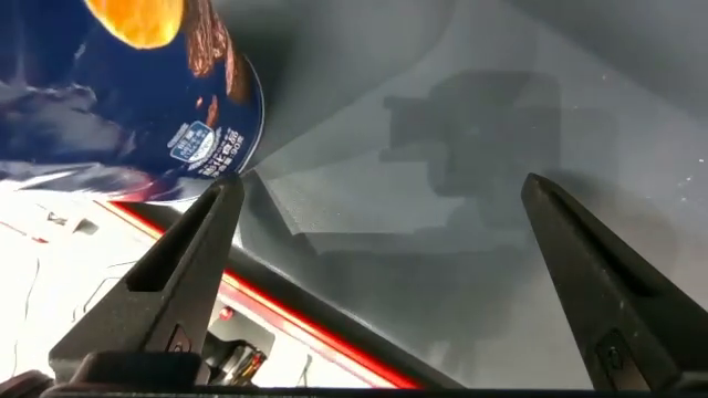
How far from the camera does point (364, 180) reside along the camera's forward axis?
0.450ft

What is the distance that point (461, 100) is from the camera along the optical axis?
0.464ft

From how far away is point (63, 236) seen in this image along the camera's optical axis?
104.9 centimetres

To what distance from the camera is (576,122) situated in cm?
14.4

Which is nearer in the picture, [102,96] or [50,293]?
[102,96]

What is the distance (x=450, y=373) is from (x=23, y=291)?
1.386 m

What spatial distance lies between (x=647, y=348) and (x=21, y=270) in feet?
4.732

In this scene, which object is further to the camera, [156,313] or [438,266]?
[438,266]

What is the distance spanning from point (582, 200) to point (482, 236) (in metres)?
0.042

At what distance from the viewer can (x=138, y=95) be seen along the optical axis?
2.70 inches

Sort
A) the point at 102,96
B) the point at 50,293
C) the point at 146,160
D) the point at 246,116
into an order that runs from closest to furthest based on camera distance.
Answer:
the point at 102,96 < the point at 146,160 < the point at 246,116 < the point at 50,293

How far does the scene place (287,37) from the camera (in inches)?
5.50

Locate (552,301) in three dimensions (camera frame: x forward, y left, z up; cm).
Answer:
(13.7, -7.5, -3.8)

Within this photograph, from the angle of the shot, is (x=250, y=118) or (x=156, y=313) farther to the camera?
(x=250, y=118)

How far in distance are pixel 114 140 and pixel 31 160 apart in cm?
1.3

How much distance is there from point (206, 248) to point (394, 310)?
0.072 m

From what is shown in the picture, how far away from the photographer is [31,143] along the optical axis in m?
0.060

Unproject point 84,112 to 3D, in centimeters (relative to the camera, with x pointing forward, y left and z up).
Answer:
(6.2, 4.6, 1.5)

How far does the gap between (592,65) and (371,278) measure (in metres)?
0.122

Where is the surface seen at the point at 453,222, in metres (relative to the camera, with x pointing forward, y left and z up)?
(0.138, -0.037, -0.008)

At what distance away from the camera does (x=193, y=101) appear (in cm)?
8.4

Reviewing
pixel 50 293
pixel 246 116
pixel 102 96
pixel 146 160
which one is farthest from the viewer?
pixel 50 293

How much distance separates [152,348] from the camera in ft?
0.224
